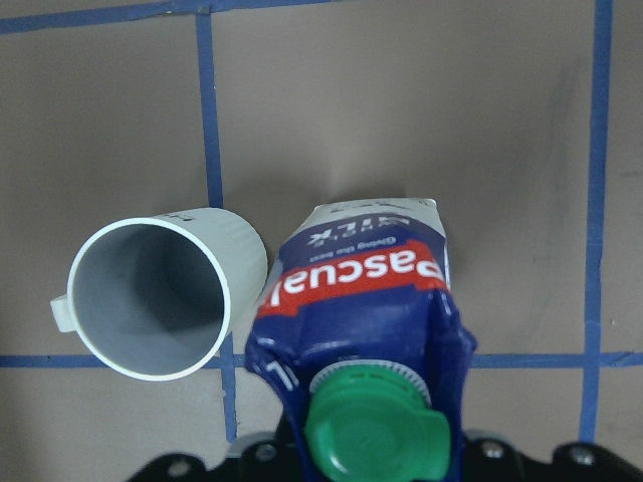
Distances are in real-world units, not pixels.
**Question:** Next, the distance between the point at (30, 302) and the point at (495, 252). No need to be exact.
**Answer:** 331 mm

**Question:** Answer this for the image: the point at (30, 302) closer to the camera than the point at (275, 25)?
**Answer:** No

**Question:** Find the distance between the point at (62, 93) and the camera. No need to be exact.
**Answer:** 312 mm

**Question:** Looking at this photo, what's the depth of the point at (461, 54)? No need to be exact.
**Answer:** 282 mm

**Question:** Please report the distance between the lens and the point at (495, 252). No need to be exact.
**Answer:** 298 mm

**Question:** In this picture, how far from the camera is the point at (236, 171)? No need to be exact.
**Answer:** 308 mm

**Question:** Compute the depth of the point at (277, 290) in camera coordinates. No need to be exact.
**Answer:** 133 mm

